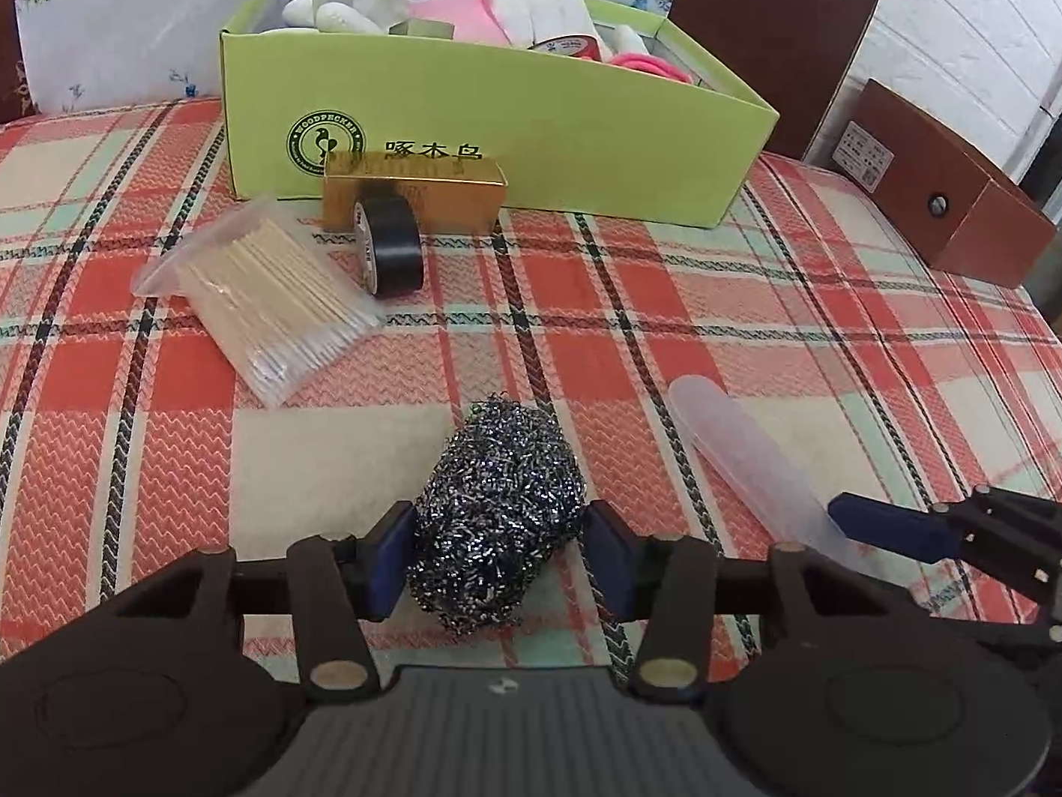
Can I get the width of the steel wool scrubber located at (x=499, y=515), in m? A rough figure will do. 0.04 m.
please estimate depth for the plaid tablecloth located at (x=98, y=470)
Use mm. 148 mm.
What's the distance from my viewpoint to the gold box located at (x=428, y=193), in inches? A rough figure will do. 9 in.
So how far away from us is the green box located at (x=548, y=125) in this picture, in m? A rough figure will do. 0.24 m.
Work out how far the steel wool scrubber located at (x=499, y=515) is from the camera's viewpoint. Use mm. 133 mm.
